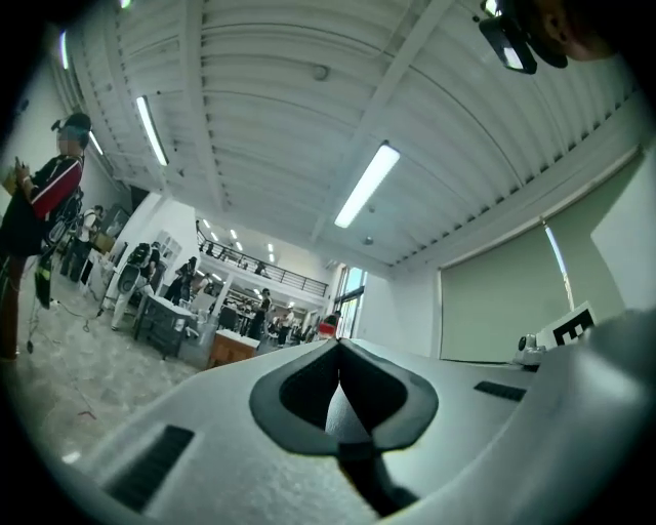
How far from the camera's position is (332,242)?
309.2 centimetres

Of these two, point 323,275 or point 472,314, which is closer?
point 472,314

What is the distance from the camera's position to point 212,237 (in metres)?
5.047

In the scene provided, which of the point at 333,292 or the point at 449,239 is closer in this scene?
the point at 449,239

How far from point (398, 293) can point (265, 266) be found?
421.2 centimetres

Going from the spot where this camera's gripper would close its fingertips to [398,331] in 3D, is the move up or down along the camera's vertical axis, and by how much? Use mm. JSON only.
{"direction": "down", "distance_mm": 1197}

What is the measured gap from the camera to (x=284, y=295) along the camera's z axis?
16.794ft

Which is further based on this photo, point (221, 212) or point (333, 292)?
point (333, 292)

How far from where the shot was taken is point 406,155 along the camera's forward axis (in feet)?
4.294

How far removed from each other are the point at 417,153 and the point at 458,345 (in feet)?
7.779

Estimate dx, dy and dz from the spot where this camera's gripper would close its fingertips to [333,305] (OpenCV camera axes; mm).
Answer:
(32, 1353, 4991)

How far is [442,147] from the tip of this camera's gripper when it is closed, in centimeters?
187.8

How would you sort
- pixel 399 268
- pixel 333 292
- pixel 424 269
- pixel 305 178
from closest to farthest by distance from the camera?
1. pixel 305 178
2. pixel 424 269
3. pixel 399 268
4. pixel 333 292

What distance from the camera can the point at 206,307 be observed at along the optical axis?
2338 millimetres

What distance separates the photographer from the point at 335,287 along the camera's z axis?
518.7cm

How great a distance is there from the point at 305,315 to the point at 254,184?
457.6 centimetres

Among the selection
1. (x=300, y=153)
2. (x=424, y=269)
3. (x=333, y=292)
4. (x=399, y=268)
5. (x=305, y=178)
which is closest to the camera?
(x=300, y=153)

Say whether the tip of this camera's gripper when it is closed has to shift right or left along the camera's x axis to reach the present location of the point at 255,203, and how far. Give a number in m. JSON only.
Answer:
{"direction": "left", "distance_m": 1.365}

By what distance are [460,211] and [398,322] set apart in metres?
2.117

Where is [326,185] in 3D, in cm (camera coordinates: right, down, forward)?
(-7.9, -103.1, 189.7)

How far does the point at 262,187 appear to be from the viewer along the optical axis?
2.108 meters

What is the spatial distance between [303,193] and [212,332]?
4.034 meters

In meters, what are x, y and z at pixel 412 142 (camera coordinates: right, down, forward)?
(0.773, -1.176, 1.166)

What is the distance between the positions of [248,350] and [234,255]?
4300 mm

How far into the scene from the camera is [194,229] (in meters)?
4.301

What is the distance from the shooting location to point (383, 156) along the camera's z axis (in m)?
1.106

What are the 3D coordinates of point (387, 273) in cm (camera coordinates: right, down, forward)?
(123.6, 21.9, 332.5)
